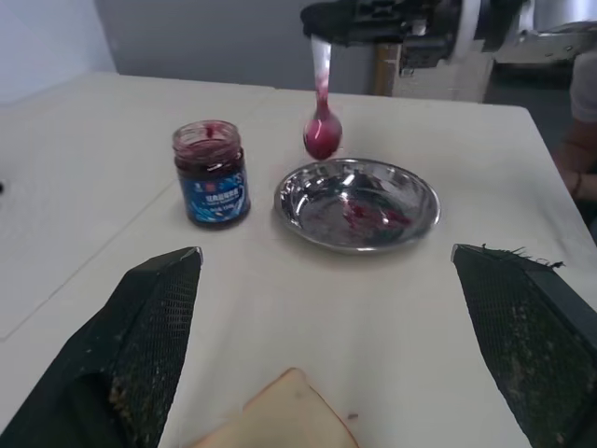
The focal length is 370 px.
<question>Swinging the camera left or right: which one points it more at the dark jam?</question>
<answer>left</answer>
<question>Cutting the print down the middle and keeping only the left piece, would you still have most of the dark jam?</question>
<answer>yes</answer>
